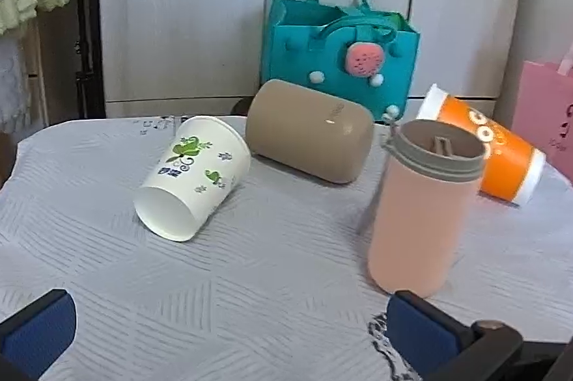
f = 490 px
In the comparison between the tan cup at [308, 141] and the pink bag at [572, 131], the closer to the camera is the tan cup.
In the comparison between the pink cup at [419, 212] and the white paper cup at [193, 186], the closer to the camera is the pink cup.
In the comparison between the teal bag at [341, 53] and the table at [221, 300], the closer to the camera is the table.
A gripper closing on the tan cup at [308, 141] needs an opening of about 75 mm.
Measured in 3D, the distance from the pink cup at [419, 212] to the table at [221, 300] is 139 mm.
